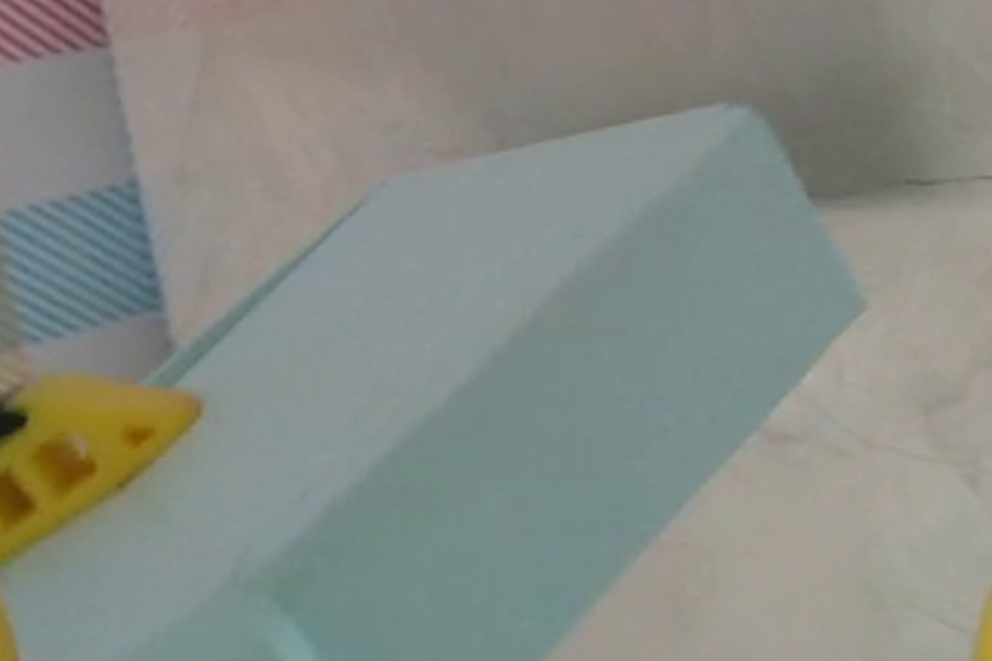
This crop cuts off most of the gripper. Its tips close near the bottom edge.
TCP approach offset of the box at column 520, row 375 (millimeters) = 68
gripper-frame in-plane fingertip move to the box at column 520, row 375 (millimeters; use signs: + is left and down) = -5, 22
